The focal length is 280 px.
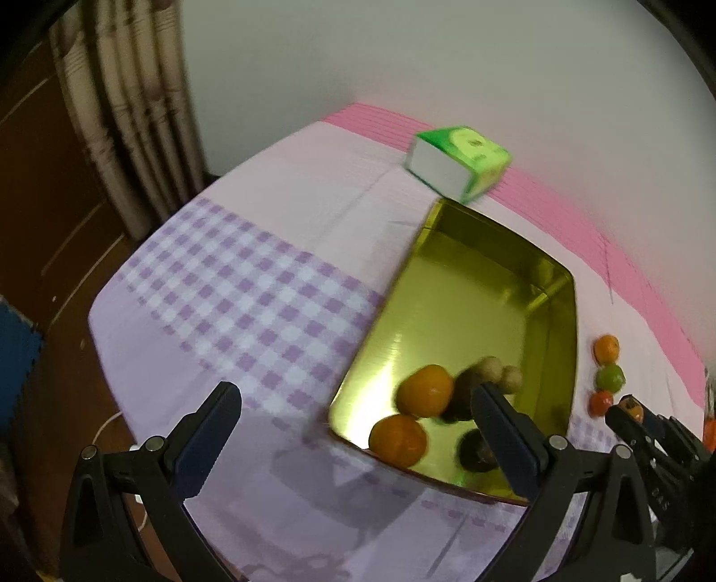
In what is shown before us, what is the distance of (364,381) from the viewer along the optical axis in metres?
0.205

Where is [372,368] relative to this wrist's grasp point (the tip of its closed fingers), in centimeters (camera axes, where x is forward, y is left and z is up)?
(8.0, -1.3, -1.5)

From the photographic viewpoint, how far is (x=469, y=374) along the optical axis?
0.609 feet

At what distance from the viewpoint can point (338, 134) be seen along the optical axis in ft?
1.237

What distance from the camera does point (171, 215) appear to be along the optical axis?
2.897ft

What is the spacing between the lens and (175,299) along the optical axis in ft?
0.709

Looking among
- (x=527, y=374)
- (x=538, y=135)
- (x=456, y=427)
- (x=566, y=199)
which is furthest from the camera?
(x=566, y=199)

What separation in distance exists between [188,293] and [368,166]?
0.891ft

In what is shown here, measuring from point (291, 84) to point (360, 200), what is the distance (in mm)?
474

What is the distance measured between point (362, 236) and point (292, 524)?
0.263 meters

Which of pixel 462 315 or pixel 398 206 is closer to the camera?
pixel 462 315

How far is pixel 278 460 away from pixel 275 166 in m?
0.331

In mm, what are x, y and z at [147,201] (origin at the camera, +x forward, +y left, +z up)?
(763, 782, 384)

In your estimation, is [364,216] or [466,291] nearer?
[466,291]

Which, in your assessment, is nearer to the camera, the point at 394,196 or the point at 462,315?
the point at 462,315

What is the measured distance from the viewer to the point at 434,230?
0.285 metres

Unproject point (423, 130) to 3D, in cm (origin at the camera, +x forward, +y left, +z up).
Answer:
(42.7, -12.5, 32.2)

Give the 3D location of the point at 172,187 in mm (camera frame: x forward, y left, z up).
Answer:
(832, 714, 455)

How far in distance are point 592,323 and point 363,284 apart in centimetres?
31.4

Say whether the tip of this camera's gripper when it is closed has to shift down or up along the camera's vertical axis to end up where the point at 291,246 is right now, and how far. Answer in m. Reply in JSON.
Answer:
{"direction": "up", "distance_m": 0.091}

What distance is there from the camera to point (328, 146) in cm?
35.5

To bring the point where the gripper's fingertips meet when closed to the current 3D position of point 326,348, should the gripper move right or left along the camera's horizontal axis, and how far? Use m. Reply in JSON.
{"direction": "left", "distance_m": 0.023}

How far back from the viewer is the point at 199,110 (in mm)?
673

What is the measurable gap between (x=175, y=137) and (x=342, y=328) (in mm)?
1012

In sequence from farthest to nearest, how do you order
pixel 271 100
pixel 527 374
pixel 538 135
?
pixel 271 100 > pixel 538 135 > pixel 527 374

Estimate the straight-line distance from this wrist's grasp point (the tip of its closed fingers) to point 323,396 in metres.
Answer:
0.076

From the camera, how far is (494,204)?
0.346 m
